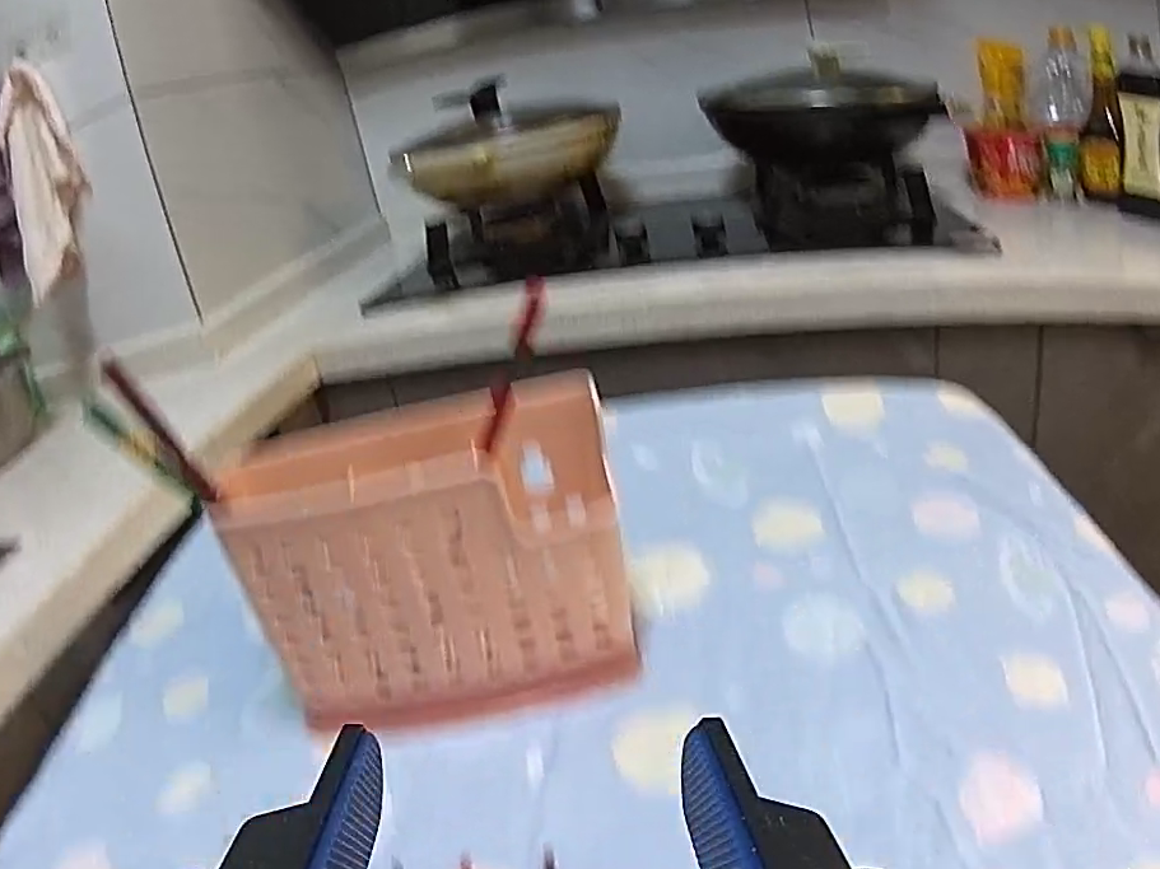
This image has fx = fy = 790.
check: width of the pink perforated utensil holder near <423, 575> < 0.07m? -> nope
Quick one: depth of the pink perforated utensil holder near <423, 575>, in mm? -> Approximately 357mm.
